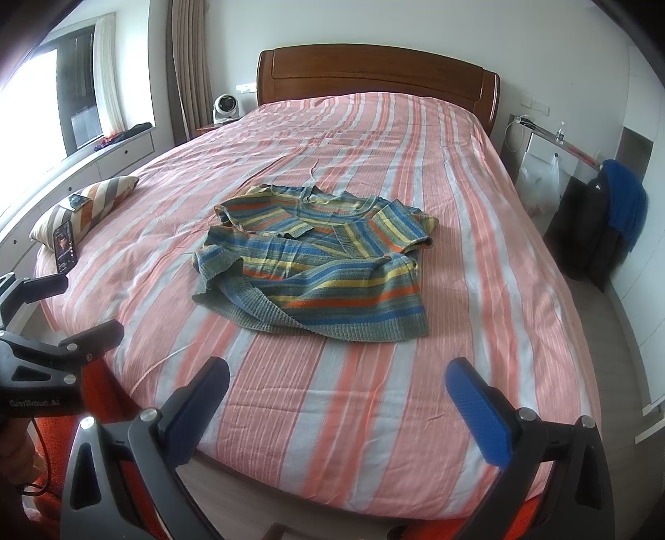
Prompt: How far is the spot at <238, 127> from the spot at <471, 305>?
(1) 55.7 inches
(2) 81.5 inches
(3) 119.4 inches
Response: 1

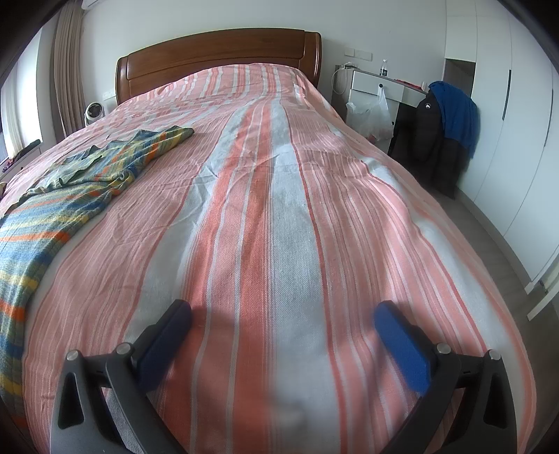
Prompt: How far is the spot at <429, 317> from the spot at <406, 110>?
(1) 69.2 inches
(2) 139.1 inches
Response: 1

